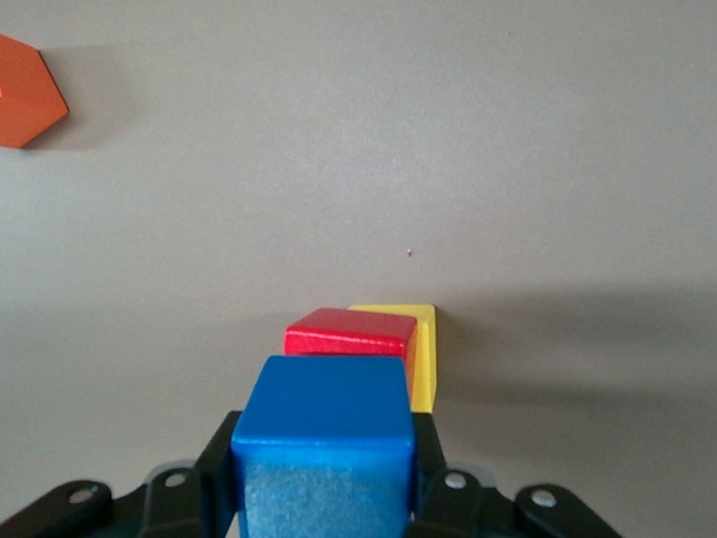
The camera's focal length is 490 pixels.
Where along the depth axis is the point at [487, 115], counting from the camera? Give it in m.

~0.262m

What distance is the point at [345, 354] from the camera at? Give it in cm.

~19.2cm

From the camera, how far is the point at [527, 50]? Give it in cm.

~25.4cm

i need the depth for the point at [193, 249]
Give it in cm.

~30.9cm

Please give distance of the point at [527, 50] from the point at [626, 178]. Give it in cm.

~8.5cm

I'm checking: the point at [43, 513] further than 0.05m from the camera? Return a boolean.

true

